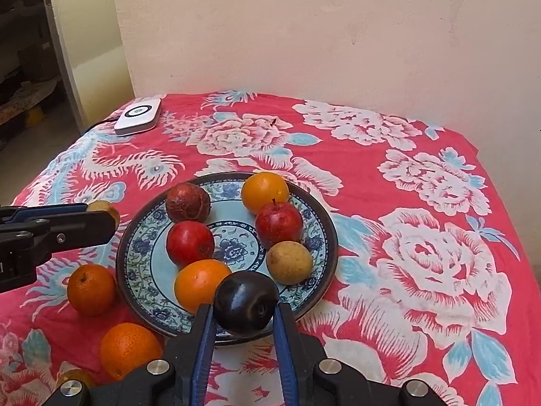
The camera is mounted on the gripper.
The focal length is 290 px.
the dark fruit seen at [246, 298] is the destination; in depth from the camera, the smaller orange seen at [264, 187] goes closer
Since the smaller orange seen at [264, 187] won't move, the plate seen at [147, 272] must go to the right in the image to meet it.
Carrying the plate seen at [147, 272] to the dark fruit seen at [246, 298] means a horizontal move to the right in the frame.
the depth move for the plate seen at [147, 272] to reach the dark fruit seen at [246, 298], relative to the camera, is closer
